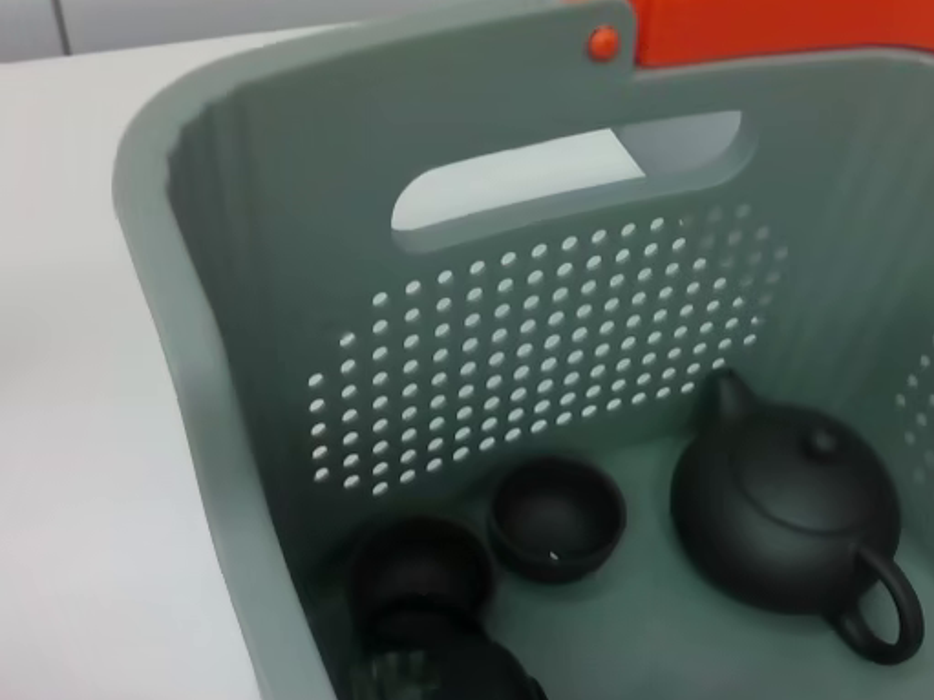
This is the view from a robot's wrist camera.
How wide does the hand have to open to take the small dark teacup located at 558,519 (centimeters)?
About 4.6cm, judging by the image.
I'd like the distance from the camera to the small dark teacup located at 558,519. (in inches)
15.5in.
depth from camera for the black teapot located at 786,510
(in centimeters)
It's roughly 36.8cm from the lens.
